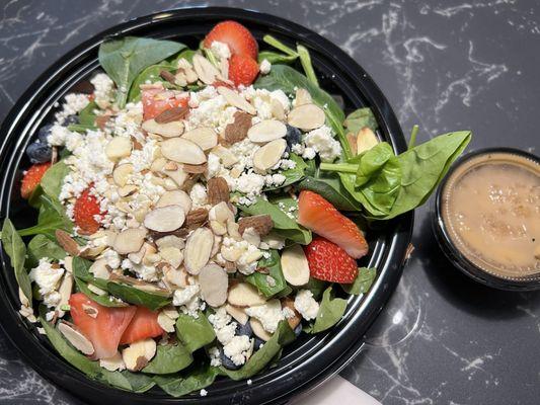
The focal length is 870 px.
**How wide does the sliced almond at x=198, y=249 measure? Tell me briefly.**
Maybe 1.1 centimeters.

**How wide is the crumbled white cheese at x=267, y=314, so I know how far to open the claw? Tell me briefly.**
Approximately 1.4 centimeters.

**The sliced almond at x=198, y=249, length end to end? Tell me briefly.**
2.1 centimeters, roughly.

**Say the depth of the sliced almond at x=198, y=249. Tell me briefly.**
Depth: 38.7 centimeters.

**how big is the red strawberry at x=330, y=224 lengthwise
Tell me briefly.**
3.9 centimeters end to end.

